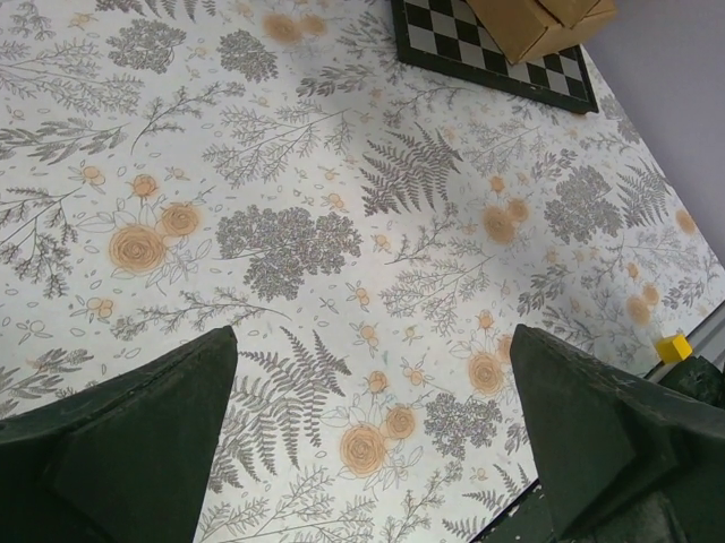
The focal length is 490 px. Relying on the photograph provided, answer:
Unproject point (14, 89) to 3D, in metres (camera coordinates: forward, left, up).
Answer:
(0.385, 0.269, 0.141)

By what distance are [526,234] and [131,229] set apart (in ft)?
1.33

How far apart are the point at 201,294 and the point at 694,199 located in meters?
0.72

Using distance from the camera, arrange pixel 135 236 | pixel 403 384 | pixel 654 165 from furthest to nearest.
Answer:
pixel 654 165 > pixel 403 384 > pixel 135 236

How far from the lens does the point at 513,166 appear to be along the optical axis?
1.929ft

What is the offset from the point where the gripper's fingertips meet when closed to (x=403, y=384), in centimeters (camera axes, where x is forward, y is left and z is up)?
(28.0, -3.3, -7.9)

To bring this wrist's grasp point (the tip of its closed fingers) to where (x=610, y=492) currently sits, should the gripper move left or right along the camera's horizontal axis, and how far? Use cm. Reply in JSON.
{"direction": "right", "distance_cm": 4.0}

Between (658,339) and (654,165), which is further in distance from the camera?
(654,165)

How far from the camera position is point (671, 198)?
707mm

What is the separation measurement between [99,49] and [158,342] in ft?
0.86

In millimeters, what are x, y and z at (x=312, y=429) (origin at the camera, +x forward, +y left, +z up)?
(384, 39, -124)

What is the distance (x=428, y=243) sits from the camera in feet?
1.62

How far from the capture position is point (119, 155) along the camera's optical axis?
0.40 meters

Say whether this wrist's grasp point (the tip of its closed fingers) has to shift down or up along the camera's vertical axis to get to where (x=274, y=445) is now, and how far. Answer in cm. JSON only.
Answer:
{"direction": "down", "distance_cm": 11.1}

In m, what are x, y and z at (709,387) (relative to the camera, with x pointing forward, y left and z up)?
(0.484, -0.360, -0.120)

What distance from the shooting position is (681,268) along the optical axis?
2.156 feet

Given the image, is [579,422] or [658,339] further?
[658,339]

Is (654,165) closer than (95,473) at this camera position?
No

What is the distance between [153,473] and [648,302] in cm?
65.1

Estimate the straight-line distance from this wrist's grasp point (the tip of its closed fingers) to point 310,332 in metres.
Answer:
0.27

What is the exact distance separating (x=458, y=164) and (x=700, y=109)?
42.1 centimetres

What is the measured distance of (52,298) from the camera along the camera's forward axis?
346 mm

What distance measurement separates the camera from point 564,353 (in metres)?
0.11

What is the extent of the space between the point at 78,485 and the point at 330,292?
359 millimetres

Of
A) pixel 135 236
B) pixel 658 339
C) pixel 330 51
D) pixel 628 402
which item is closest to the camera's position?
pixel 628 402

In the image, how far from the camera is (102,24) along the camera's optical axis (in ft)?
1.43

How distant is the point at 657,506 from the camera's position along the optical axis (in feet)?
0.23
